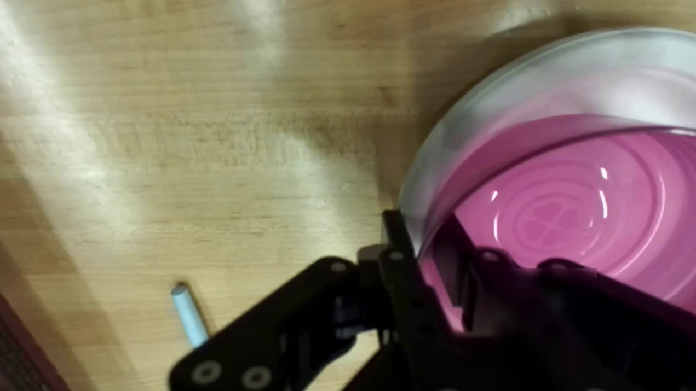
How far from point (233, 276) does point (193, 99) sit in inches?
3.56

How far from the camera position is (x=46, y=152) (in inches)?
6.41

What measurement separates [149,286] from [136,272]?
0.010 meters

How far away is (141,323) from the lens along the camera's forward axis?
215mm

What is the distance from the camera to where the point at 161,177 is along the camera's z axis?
171mm

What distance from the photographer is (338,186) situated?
0.582ft

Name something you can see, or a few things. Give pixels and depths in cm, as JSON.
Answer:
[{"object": "bowl", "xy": [551, 217], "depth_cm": 18.4}, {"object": "light blue stick", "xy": [189, 315], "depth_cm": 20.4}]

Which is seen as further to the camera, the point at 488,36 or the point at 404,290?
the point at 488,36

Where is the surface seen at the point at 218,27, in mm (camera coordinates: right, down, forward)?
(-46, -60, 142)

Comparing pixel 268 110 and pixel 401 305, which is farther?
pixel 268 110

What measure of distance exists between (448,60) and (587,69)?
0.049m

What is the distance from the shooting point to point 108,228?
183 mm

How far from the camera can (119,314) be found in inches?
8.30

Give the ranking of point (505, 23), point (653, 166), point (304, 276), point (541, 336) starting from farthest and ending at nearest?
1. point (653, 166)
2. point (505, 23)
3. point (304, 276)
4. point (541, 336)

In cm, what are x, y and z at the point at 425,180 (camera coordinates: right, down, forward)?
(3.1, -0.6, 16.0)

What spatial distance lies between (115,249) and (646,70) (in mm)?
231

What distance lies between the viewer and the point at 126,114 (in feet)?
0.513

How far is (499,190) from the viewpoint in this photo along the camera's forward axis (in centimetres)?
17.6
